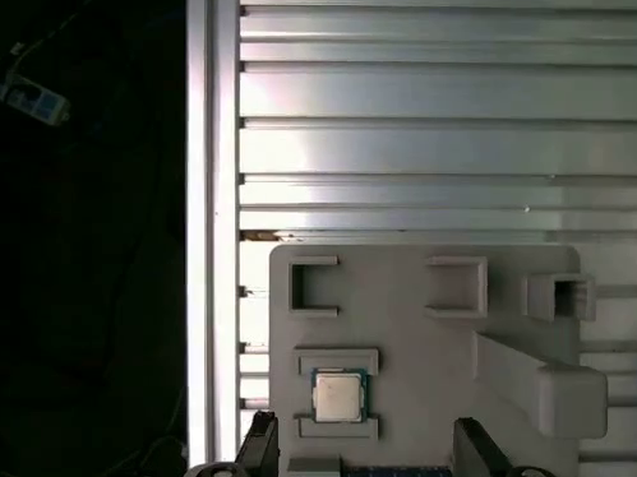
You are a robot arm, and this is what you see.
camera to the small flat square cpu at pixel x=338, y=397 distance pls
I need it in millimetres.
Answer: 333
Can you tell how far the pale grey moulded fixture plate at pixel x=411, y=328 is from the camera in millimetres?
Answer: 346
does the spot at x=421, y=290 sit further than 590 millimetres away from the lens
Answer: no
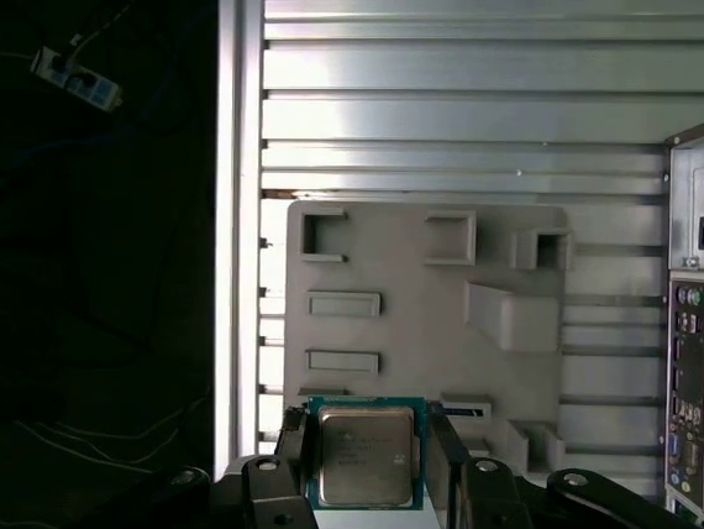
camera to the grey holder plate at pixel x=423, y=305 distance pls
I need it in millimetres.
Answer: 384
Can you tell how far the counter at pixel x=447, y=108 is from the camera in millimetres?
Answer: 388
does the cpu at pixel x=367, y=454 sit further than 360 millimetres away from the lens
Answer: no
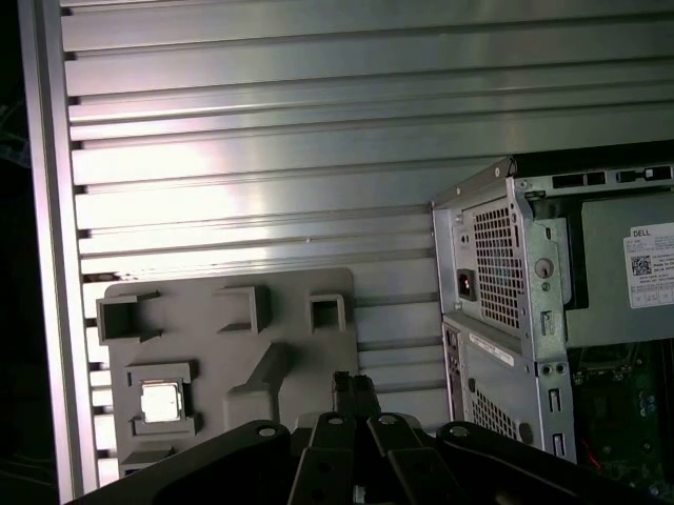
camera to the cpu at pixel x=161, y=402 distance pls
I need it in millimetres.
Answer: 353
Can you tell how far the spot at x=62, y=186 is from the camera in millimetres?
Answer: 370
does the grey fixture plate at pixel x=264, y=317 sit further than 200 millimetres away from the lens
Answer: yes
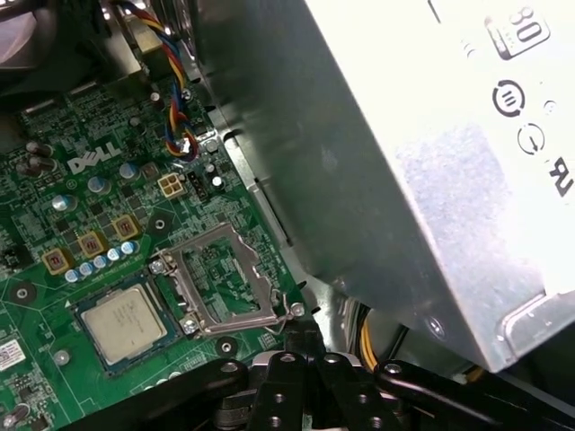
camera to the green motherboard at pixel x=81, y=206 distance pls
I need it in millimetres.
Answer: 183
Can you tell how far the cpu at pixel x=126, y=322 is from the camera in millimetres?
Answer: 179
does the silver power supply box at pixel x=432, y=180 sit further than 90 millimetres away from the lens
Answer: no
